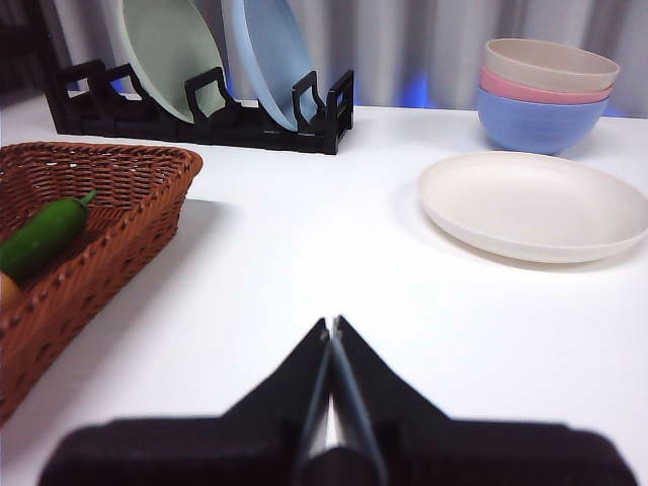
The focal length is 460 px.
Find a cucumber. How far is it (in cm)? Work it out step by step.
Location: (46, 236)
Edges: (34, 215), (64, 249)
Apparent size = sqrt((64 - 34)^2 + (249 - 215)^2) = 45 px
Physical size: about 3.3 cm
Depth = focal length * physical size / apparent size = 460 * 3.3 / 45 = 33.7 cm
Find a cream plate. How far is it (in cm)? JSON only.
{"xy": [532, 203], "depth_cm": 45.3}
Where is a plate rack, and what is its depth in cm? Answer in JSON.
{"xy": [204, 115], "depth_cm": 60.6}
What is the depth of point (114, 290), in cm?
33.2
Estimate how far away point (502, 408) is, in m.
0.255
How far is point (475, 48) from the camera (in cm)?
69.7
